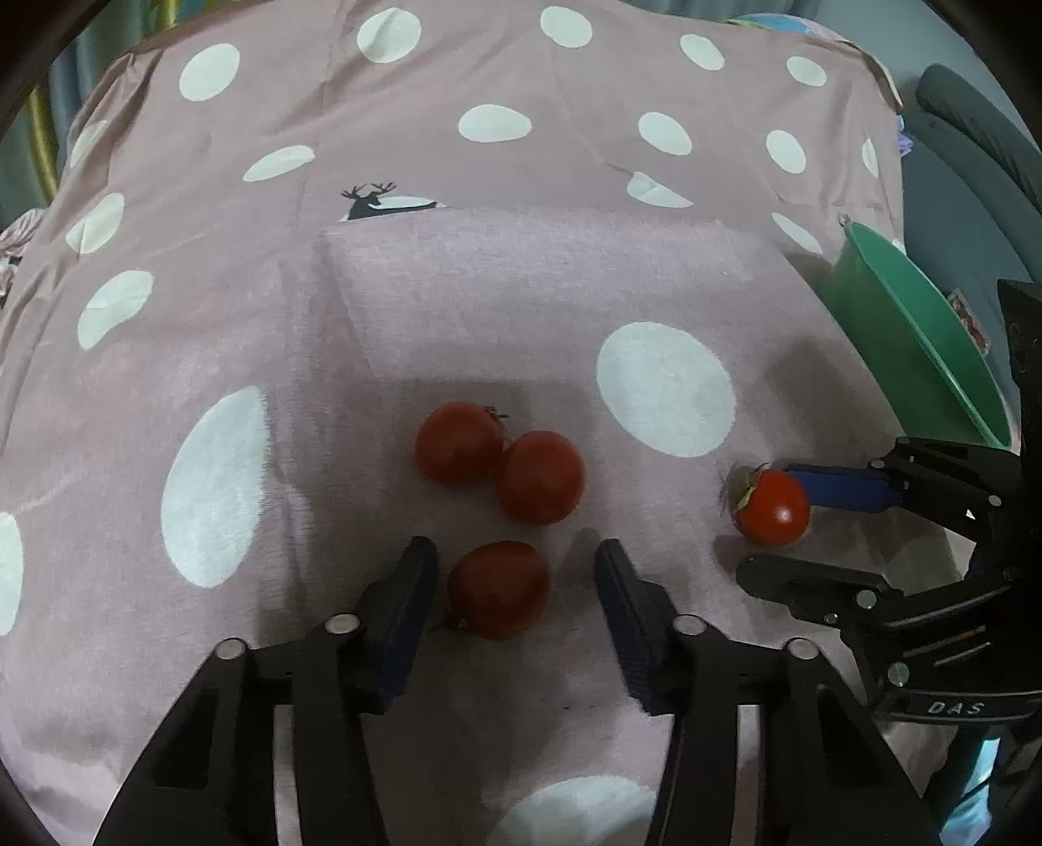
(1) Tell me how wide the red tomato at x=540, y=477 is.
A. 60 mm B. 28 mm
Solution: B
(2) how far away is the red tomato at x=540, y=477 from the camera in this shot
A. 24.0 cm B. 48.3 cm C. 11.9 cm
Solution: C
